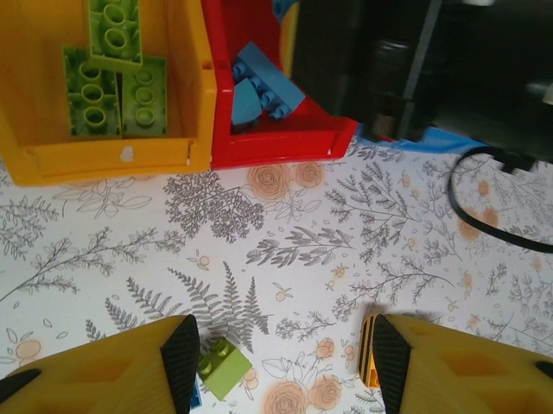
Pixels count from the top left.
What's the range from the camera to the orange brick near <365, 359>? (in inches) 12.0 in
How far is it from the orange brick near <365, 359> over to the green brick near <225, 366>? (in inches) 5.5 in
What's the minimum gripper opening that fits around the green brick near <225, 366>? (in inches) 1.2 in
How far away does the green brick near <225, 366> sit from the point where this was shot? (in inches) 9.2 in
